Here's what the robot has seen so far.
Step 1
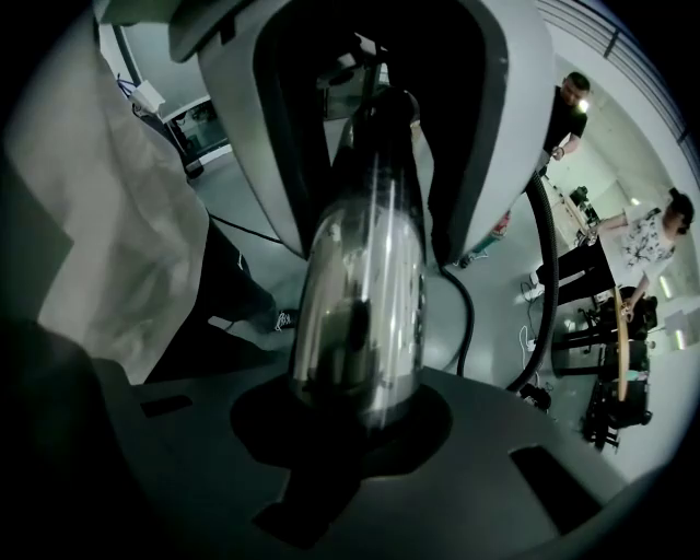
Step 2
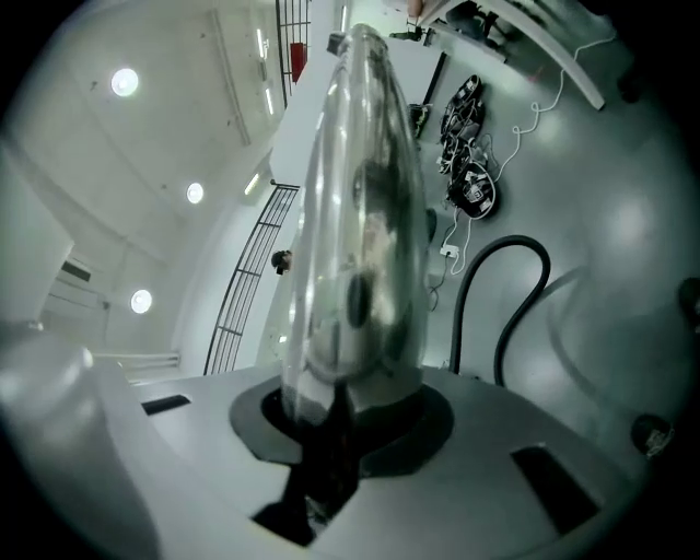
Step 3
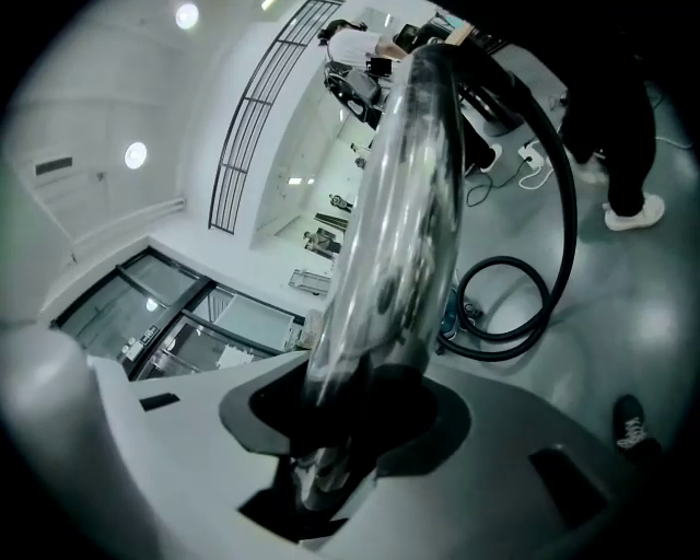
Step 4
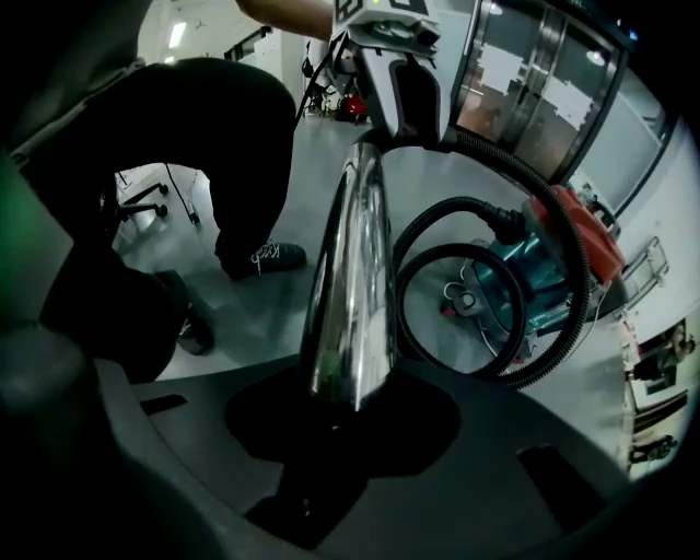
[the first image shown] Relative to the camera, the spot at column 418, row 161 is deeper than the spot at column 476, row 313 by 66 centimeters.
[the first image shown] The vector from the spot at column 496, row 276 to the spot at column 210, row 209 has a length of 248 centimeters.
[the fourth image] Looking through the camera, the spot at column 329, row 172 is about 93 centimeters away.
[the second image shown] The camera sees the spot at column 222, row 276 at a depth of 383 centimeters.
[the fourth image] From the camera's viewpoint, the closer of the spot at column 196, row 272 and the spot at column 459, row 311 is the spot at column 459, row 311.
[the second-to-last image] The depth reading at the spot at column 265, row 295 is 302 centimeters.
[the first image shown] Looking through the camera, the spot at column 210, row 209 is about 112 centimeters away.
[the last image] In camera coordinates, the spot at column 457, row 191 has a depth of 98 centimeters.
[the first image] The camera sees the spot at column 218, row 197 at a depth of 117 centimeters.
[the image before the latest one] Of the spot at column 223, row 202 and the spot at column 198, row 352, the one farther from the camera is the spot at column 223, row 202.
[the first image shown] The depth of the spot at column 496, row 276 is 112 centimeters.
